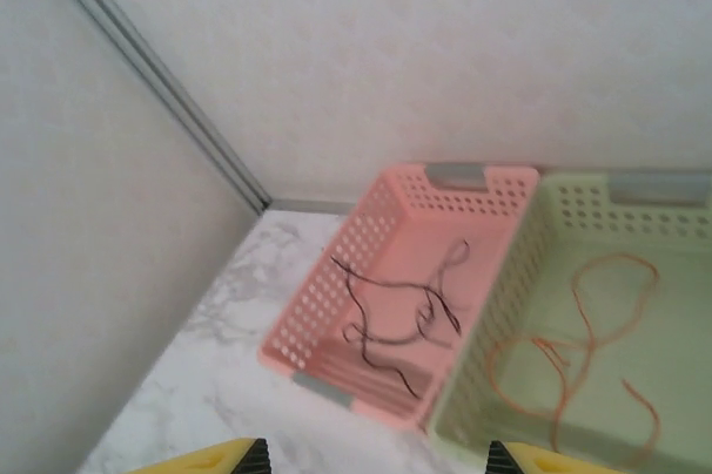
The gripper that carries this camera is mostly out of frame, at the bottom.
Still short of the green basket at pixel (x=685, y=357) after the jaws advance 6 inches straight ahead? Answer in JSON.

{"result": true}

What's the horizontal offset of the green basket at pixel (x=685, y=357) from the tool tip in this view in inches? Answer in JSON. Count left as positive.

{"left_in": -10.0}

